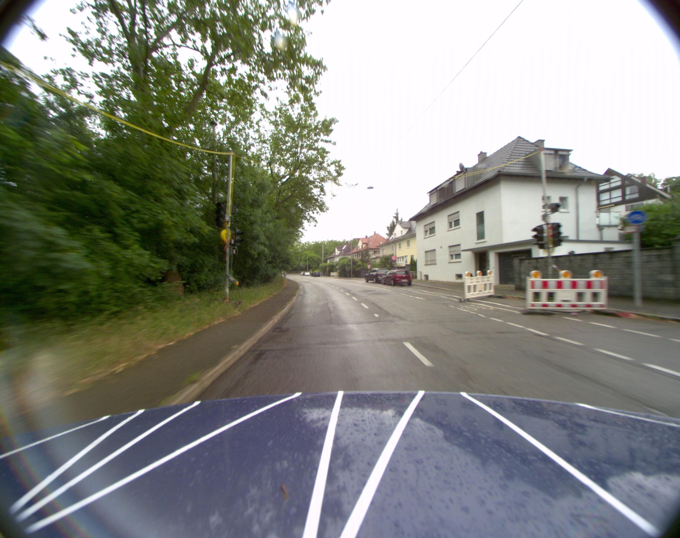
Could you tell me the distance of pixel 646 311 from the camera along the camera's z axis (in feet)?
23.1

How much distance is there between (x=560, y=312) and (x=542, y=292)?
2.59 feet

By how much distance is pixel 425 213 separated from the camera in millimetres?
25589

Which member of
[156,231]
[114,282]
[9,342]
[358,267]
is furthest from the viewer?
[358,267]

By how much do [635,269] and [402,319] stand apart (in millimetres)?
8131

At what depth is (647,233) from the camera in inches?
521

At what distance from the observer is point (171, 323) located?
5174 mm

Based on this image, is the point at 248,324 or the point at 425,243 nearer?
the point at 248,324

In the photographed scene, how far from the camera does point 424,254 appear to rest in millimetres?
27093

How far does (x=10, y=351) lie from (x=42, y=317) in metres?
1.24

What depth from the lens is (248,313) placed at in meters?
9.26

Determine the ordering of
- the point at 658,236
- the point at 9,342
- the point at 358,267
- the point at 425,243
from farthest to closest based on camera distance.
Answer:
the point at 358,267
the point at 425,243
the point at 658,236
the point at 9,342

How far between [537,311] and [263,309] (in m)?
9.59

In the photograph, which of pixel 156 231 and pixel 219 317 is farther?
pixel 219 317

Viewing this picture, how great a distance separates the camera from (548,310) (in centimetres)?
719

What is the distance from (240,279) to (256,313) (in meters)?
9.63

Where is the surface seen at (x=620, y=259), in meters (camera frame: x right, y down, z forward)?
(9.89, -0.42, 8.47)

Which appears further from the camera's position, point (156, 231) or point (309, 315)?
point (309, 315)

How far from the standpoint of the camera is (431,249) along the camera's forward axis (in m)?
25.6

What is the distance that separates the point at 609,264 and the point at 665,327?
4002 mm

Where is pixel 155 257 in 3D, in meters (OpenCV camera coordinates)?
(-5.90, -0.46, 7.60)

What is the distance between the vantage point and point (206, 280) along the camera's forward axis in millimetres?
10061

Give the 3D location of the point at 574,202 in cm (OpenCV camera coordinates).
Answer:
(1704, -503, 1743)
